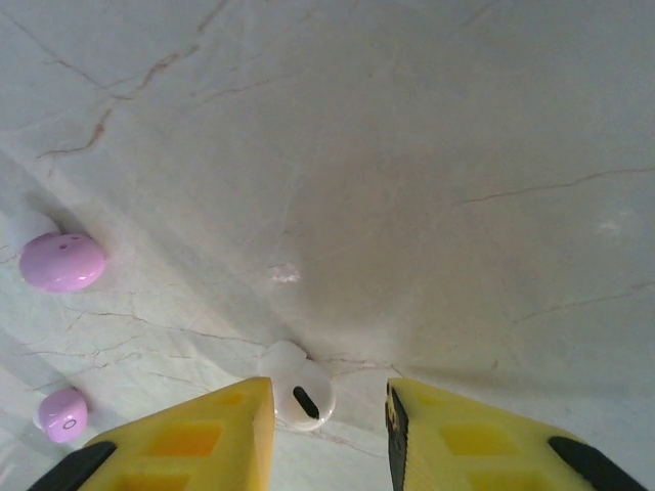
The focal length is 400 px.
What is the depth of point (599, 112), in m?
0.061
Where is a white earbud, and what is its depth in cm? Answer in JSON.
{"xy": [297, 391], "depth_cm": 9.8}
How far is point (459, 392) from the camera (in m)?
0.097
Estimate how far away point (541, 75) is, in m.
0.061
